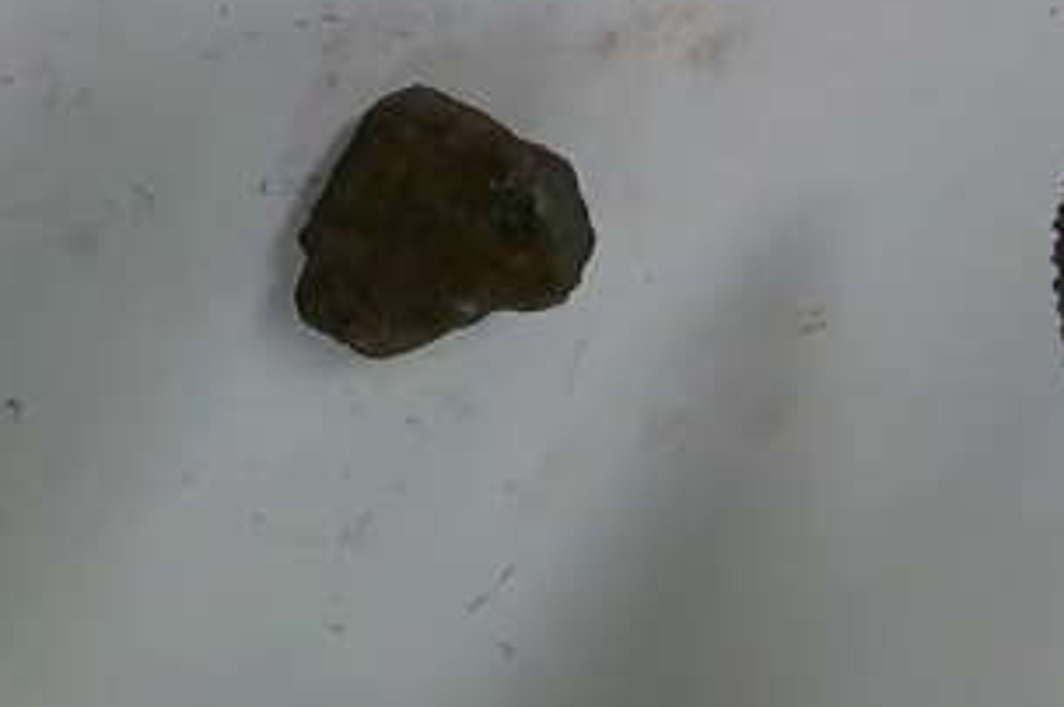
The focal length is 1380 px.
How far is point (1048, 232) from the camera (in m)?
0.162
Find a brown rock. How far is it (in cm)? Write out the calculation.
Location: (453, 222)
Edge pixels: (327, 186), (562, 304)
Size in pixels = √((562 - 327)² + (304 - 186)²) = 263 px
True size ≈ 2.5 cm
Depth = focal length · true size / size in pixels = 1380 · 2.5 / 263 = 13.1 cm
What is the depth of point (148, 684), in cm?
15.2
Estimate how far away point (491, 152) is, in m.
0.126
